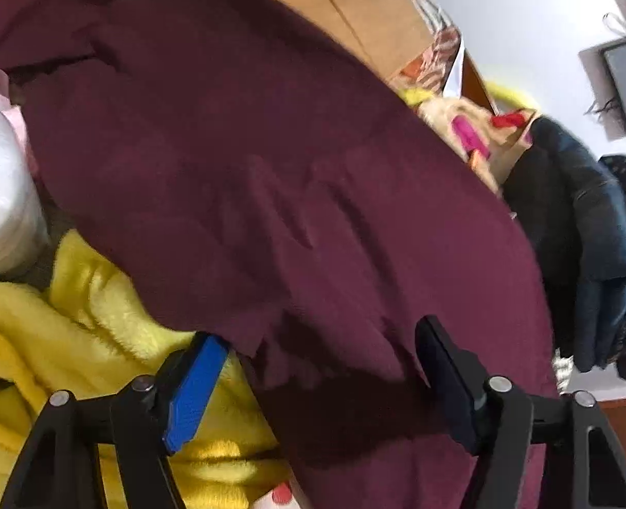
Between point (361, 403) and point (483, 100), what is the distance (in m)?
0.894

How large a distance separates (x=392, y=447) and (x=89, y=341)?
0.392 ft

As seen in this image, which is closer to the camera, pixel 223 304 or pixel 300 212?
pixel 223 304

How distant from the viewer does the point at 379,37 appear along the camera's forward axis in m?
0.343

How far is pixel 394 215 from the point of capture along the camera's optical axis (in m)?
0.149

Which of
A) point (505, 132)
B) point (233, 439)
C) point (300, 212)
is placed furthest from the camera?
point (505, 132)

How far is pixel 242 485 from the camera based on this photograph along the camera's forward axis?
0.097m

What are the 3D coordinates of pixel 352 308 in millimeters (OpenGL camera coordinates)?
(14, -19, -112)

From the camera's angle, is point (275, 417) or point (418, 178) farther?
point (418, 178)

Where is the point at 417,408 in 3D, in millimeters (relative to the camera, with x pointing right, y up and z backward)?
(39, -59, -105)

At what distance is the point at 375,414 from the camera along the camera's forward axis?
0.334 ft

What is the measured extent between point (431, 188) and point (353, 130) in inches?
2.12

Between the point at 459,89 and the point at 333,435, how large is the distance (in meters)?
0.897

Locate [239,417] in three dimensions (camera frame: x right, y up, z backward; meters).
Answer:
(-0.028, -0.063, -0.108)

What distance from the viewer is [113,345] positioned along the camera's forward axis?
9.7cm

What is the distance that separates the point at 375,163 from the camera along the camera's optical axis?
0.157 meters

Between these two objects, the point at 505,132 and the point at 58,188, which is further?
the point at 505,132

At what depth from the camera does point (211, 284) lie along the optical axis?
10.0 cm

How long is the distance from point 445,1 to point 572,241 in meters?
1.365

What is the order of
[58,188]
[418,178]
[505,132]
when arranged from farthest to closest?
[505,132], [418,178], [58,188]

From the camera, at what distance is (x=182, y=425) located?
68mm

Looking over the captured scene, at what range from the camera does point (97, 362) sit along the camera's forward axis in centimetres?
9.3

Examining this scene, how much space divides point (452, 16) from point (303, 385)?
5.081 feet
